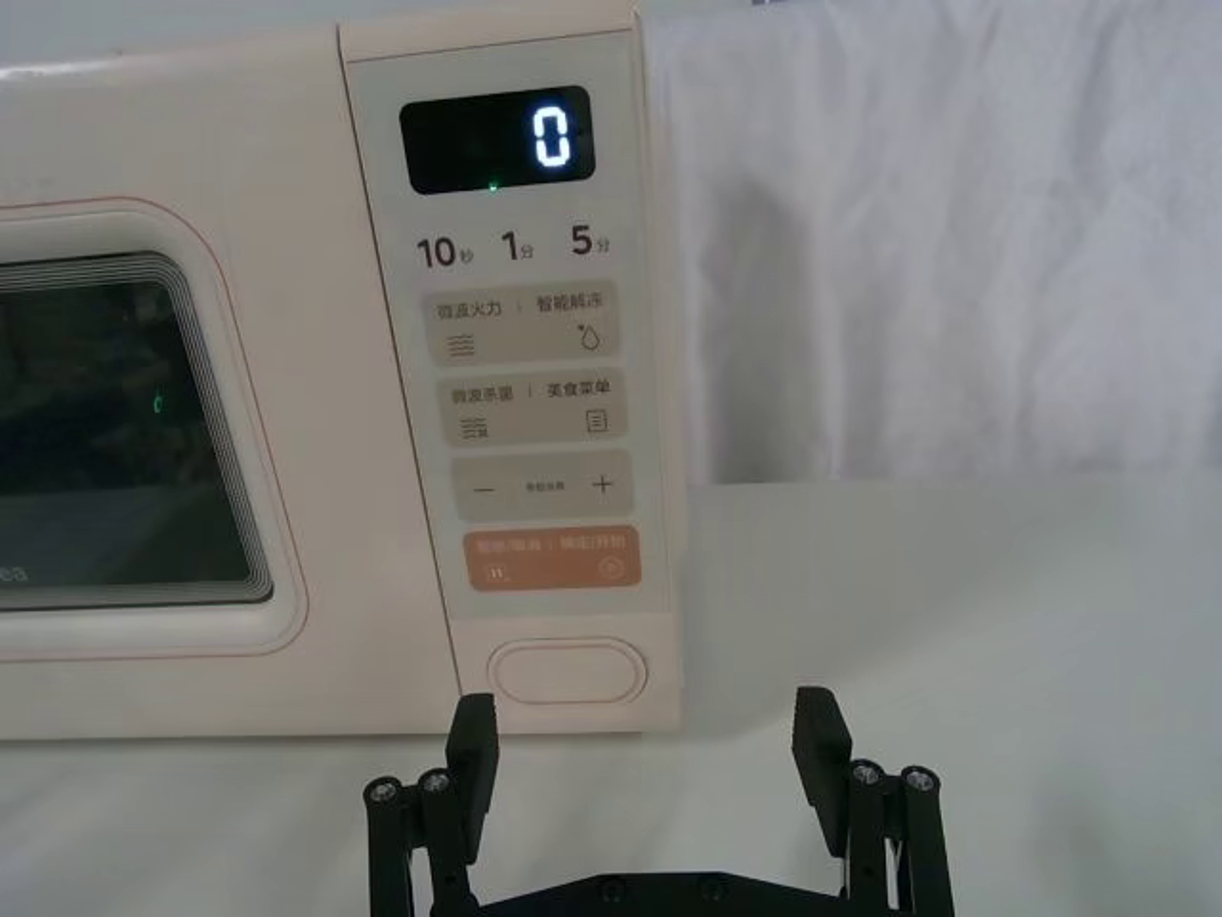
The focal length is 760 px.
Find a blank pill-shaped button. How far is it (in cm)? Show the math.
Location: (568, 675)
Opposite edges: (489, 674), (646, 669)
Size in pixels = √((646 - 489)² + (674 - 669)²) = 157 px
Actual size ≈ 5.7 cm
Depth = focal length × actual size / size in pixels = 760 × 5.7 / 157 = 27.6 cm
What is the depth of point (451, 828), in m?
0.145
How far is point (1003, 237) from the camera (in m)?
0.509
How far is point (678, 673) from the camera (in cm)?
27.0
